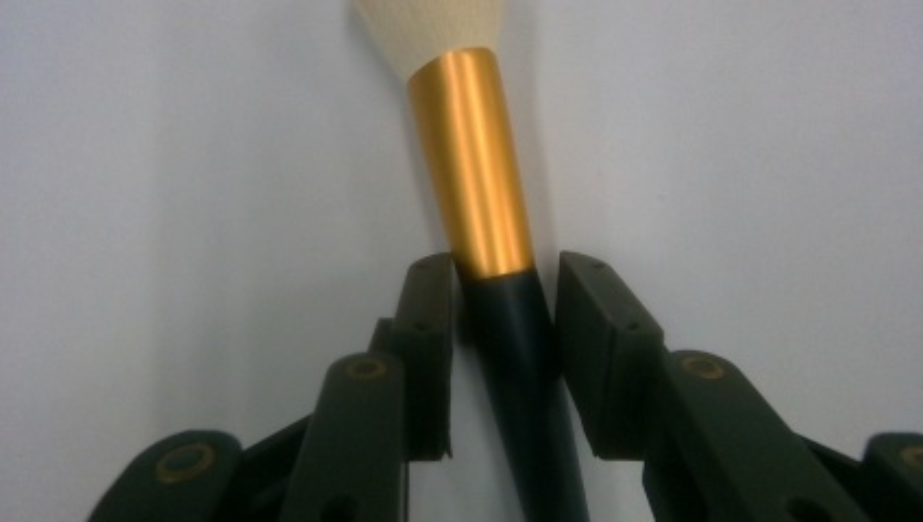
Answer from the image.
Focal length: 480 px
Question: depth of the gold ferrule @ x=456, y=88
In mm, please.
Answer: The camera is 84 millimeters from the gold ferrule @ x=456, y=88.

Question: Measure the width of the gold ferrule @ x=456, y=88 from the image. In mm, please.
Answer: About 16 millimeters across.

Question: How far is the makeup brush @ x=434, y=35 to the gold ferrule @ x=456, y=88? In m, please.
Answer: Close to 0.01 meters.

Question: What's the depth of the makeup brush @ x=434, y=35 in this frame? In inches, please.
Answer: Close to 3 inches.

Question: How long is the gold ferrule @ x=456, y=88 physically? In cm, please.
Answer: 4 centimeters end to end.

